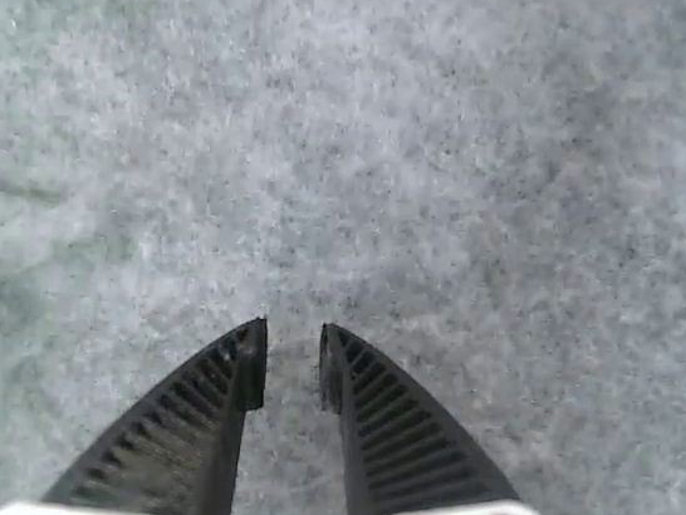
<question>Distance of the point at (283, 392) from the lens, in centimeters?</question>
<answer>13.6</answer>
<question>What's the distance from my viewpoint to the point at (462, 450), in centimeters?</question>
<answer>9.2</answer>
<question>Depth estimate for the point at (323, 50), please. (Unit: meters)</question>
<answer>0.143</answer>
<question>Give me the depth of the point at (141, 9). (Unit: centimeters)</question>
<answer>13.9</answer>
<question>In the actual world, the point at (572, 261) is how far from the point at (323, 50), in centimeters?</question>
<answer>8.3</answer>
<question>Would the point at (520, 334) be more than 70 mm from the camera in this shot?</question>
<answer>yes</answer>
